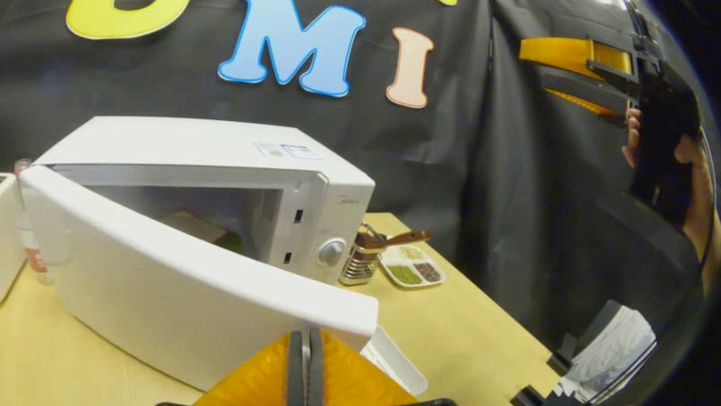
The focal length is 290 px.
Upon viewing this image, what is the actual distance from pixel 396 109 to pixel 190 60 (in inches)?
24.47

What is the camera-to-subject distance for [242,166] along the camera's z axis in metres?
0.306

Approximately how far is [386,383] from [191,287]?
120 mm

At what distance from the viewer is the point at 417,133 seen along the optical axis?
93.8 cm

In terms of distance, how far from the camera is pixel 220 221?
48.6cm

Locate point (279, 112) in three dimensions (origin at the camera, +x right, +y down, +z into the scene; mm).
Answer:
(-196, -263, 669)

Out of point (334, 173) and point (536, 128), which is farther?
point (536, 128)

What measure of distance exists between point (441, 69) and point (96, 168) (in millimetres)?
1027

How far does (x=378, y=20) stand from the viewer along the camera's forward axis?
0.687 metres

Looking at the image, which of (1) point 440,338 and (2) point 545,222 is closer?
(1) point 440,338

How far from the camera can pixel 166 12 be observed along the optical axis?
14.50 inches

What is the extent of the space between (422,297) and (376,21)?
0.853 metres

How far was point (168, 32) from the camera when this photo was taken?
1.318 ft

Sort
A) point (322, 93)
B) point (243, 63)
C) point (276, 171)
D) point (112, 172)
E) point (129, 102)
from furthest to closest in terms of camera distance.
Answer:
point (322, 93), point (243, 63), point (129, 102), point (276, 171), point (112, 172)

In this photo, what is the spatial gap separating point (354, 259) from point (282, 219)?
21.5 cm

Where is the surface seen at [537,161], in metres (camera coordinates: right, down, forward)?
(0.706, -0.179, 0.953)

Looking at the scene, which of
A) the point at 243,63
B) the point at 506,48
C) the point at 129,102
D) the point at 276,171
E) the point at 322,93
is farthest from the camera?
the point at 506,48

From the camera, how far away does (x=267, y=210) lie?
41.3 centimetres

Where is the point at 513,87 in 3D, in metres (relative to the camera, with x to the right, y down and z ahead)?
(0.622, -0.495, 0.912)

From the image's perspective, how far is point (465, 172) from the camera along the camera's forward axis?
1.079m

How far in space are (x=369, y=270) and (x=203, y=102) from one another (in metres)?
0.567

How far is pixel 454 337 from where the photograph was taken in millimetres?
506

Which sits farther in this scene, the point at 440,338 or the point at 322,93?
the point at 322,93
